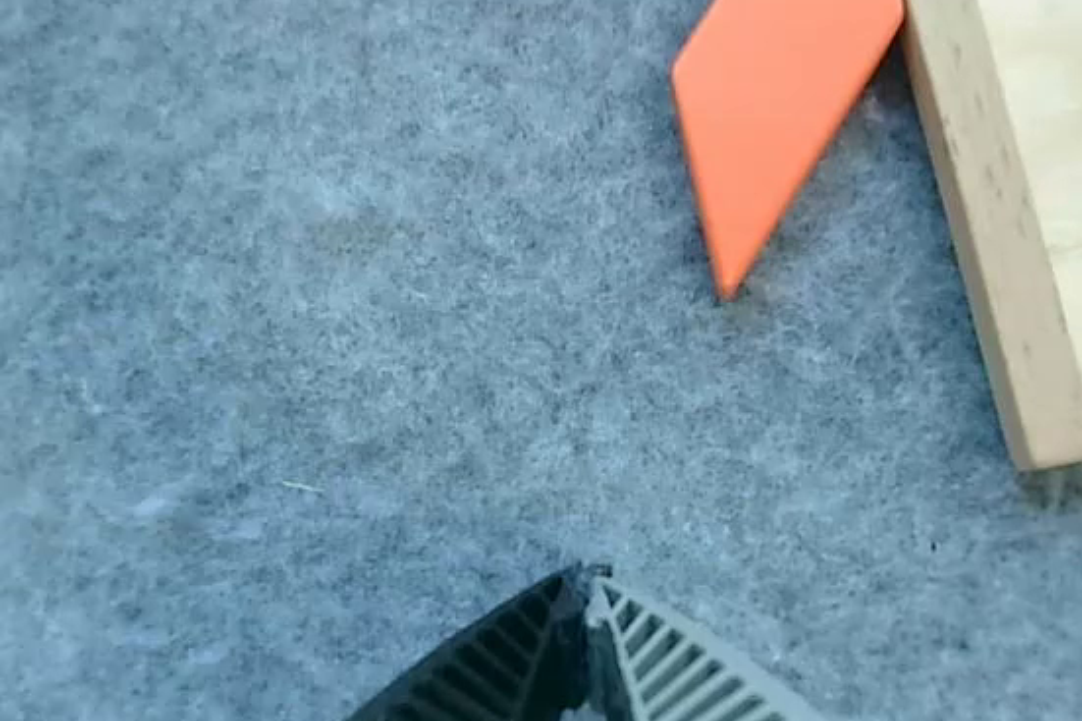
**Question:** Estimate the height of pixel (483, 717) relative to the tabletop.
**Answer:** 35 mm.

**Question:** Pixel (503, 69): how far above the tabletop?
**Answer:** 0 mm.

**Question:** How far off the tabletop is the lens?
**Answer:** 132 mm.

